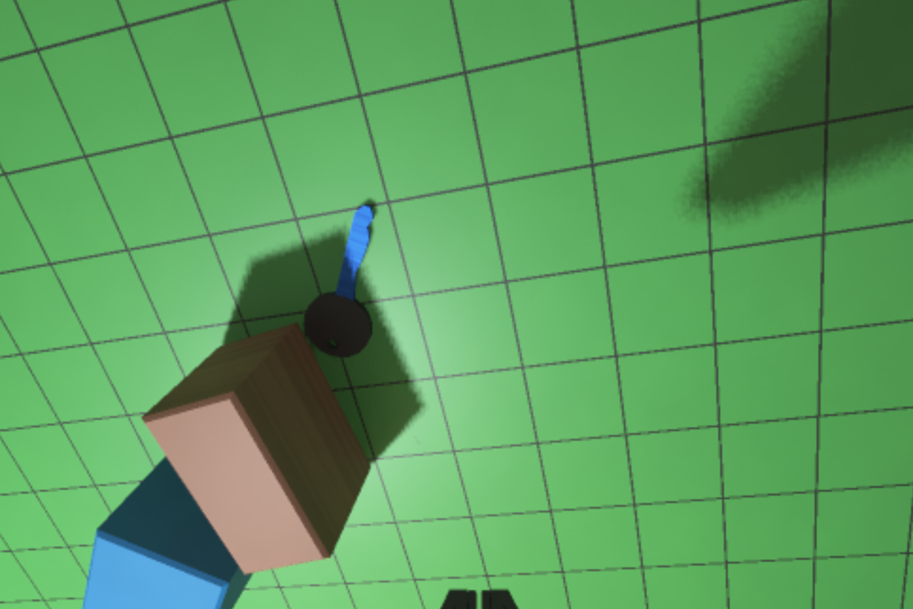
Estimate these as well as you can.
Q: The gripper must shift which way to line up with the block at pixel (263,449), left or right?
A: left
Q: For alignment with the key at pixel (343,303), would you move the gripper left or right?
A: left
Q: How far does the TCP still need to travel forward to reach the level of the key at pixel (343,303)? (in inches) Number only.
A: 3.8
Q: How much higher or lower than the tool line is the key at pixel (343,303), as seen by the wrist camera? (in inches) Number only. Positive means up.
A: 1.0
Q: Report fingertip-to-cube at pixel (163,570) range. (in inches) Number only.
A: 5.2
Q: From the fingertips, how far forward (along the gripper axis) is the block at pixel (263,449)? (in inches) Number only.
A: 2.1
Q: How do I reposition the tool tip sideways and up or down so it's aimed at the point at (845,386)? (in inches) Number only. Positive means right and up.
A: 4.7, 0.2
